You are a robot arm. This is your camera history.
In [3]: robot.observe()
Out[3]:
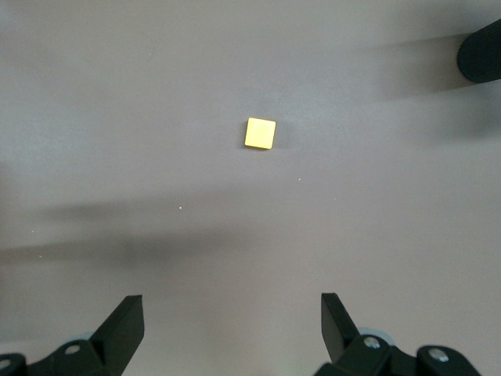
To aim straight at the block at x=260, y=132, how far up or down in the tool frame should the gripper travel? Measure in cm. 11.6 cm up.
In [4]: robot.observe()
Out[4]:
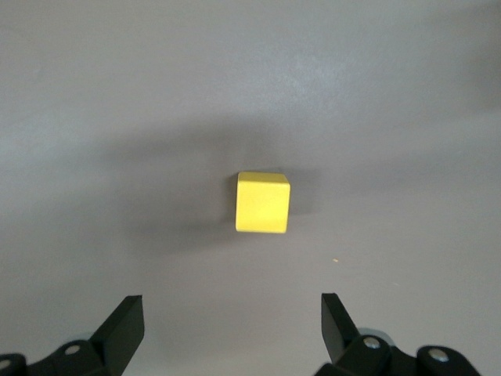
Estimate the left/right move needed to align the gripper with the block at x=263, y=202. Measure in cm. 2.2 cm right.
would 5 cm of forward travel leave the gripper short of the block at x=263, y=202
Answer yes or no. Yes.
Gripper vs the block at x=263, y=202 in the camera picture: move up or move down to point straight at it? Up.
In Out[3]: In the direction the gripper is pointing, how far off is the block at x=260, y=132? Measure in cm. 39.1 cm.
